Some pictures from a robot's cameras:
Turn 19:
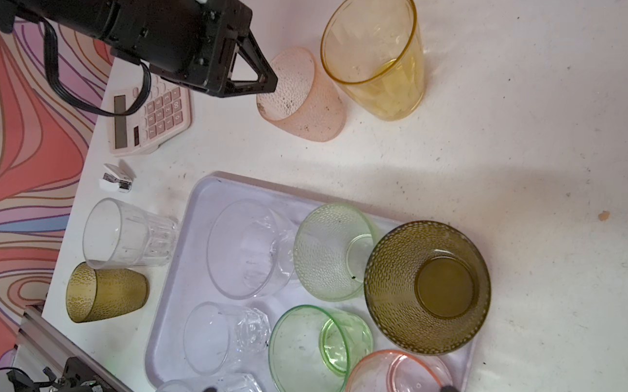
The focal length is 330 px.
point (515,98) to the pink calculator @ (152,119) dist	49.4 cm.
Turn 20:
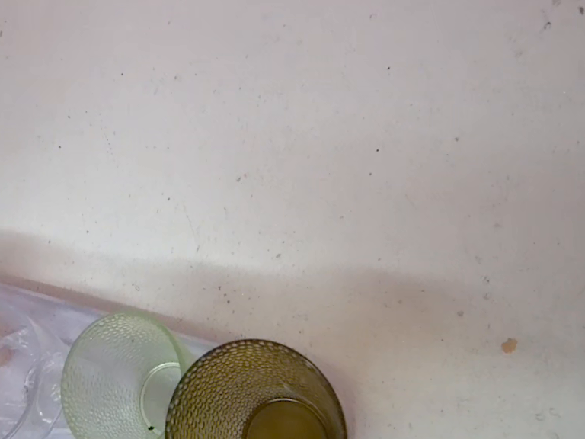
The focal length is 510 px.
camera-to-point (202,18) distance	44.0 cm.
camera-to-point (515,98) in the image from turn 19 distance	28.8 cm.
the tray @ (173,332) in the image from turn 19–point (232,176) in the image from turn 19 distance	21.0 cm.
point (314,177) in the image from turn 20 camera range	36.7 cm.
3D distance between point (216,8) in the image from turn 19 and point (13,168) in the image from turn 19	60.7 cm.
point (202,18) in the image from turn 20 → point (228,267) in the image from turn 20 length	20.7 cm.
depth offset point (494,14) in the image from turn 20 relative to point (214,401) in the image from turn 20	13.8 cm.
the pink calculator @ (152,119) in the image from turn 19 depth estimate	52.8 cm.
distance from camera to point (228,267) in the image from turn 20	35.1 cm.
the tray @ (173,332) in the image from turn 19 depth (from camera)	42.9 cm.
